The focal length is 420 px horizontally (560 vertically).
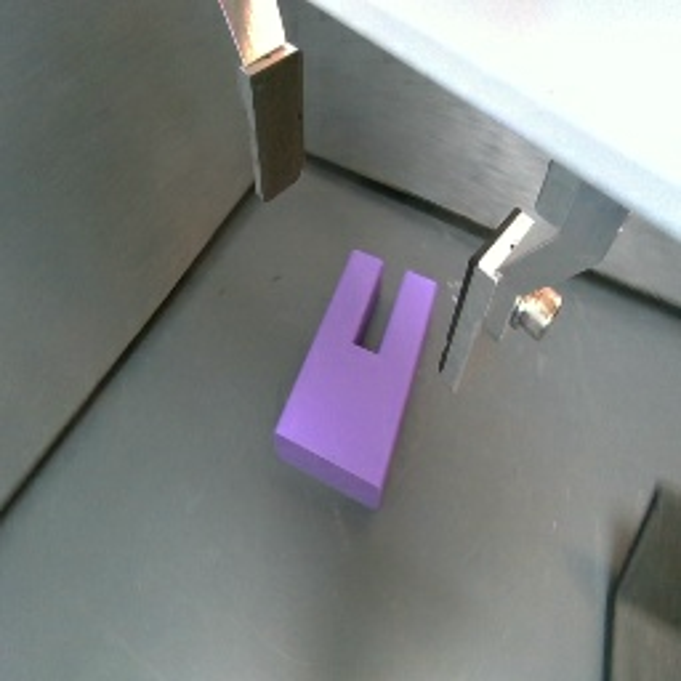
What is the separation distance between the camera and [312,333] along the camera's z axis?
0.792 feet

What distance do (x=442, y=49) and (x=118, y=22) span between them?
23.2 cm

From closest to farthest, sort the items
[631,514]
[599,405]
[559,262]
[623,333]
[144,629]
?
[559,262] → [144,629] → [631,514] → [599,405] → [623,333]

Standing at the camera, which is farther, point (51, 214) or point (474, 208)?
point (474, 208)

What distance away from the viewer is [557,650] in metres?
0.168

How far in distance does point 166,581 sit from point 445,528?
0.408 ft

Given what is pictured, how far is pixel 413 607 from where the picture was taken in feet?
0.572

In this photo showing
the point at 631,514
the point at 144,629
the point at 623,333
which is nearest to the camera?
the point at 144,629

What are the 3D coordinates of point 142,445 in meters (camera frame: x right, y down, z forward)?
(-0.095, 0.038, 0.206)

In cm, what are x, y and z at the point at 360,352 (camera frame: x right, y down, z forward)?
(1.4, 0.3, 21.1)

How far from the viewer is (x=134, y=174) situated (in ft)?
0.764

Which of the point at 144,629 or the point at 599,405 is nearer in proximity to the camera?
the point at 144,629

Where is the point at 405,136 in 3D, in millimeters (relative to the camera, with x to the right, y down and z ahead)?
(51, -107, 288)

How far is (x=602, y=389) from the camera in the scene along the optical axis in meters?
0.227

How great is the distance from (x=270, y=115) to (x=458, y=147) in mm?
174

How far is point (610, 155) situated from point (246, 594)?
0.561 ft

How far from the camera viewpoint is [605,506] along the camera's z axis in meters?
0.197

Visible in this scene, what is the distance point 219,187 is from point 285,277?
6.5 centimetres

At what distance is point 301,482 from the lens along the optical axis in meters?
0.199

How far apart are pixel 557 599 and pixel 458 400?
0.264 feet

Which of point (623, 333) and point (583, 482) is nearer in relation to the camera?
point (583, 482)

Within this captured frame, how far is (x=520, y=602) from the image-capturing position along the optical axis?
0.176 metres

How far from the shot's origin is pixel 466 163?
0.276 metres
